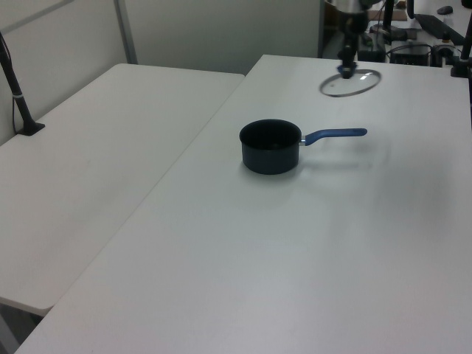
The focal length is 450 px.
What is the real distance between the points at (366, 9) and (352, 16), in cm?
5.7
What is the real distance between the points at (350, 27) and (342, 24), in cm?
2.3
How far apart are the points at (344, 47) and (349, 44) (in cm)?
1.9
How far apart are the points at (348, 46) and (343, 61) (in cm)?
4.1
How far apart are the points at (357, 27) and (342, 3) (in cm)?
7.2
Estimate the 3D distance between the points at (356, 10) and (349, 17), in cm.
2.7
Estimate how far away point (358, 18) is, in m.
1.122
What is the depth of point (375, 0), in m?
0.977
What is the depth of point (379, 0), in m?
0.975
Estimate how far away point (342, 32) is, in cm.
115.6
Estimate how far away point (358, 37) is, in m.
1.192
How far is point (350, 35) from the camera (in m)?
1.149
